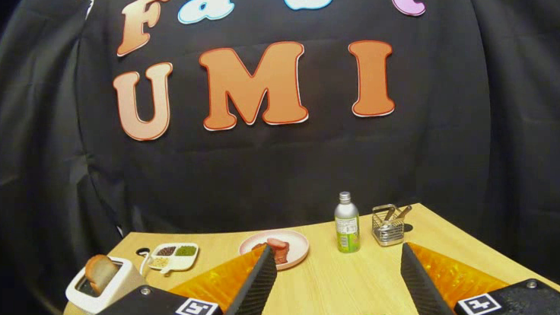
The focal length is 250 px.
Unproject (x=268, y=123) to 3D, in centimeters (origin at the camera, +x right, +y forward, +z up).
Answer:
(-4.1, 82.1, 12.7)

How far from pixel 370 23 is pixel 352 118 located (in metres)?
0.404

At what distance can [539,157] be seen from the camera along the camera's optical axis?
1.712 feet

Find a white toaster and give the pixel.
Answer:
[99,292]

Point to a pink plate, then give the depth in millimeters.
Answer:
[294, 252], 644 millimeters

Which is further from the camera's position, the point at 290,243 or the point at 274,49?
the point at 274,49

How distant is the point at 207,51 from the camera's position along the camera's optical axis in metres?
0.779

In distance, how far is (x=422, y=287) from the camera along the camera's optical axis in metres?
0.088

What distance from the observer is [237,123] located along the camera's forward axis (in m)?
0.832

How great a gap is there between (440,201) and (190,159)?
0.975 m

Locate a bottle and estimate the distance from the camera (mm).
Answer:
(346, 223), 563 mm

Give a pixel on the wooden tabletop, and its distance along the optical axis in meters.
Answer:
[331, 288], 0.468 meters

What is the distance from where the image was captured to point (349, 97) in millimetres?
782

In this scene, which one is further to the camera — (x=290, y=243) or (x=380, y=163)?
(x=380, y=163)

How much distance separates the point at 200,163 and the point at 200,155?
0.031 metres

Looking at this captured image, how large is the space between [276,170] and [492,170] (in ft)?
2.840

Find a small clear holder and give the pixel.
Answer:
(389, 225)

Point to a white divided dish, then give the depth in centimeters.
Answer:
(173, 258), 61.5 centimeters

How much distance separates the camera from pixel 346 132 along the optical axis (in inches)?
31.89

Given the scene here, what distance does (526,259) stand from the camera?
1.800ft

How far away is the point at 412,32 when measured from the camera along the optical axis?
712 mm

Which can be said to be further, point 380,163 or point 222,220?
point 222,220

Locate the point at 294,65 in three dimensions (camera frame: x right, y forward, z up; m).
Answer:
(0.035, 0.766, 0.345)
